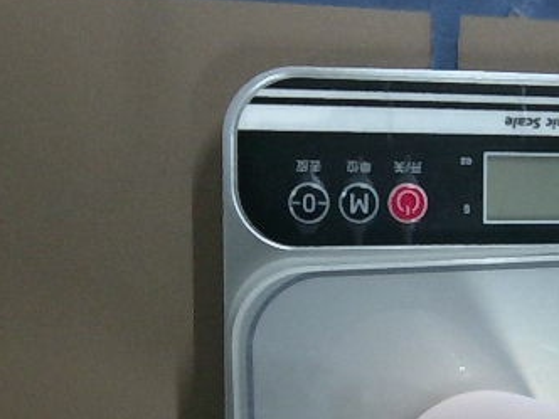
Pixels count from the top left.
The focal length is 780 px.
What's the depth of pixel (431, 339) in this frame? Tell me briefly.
Around 0.215 metres.
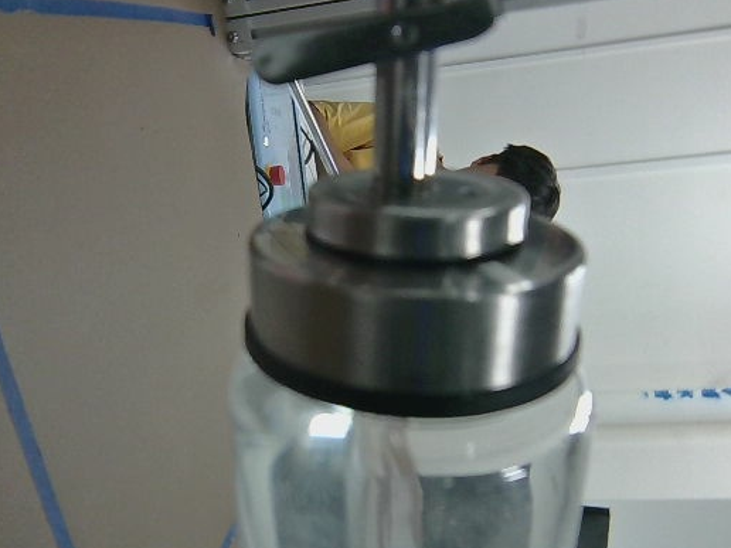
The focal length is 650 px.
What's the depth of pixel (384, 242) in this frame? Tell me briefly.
Around 0.211 metres.
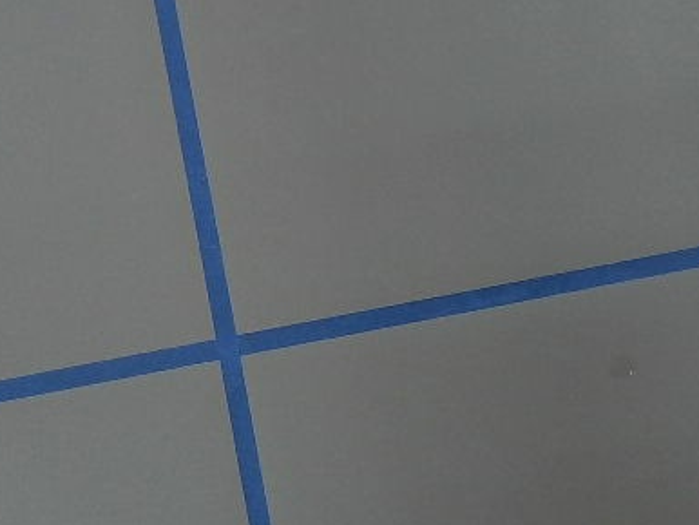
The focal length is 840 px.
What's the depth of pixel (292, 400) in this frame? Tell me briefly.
Around 0.402 metres.
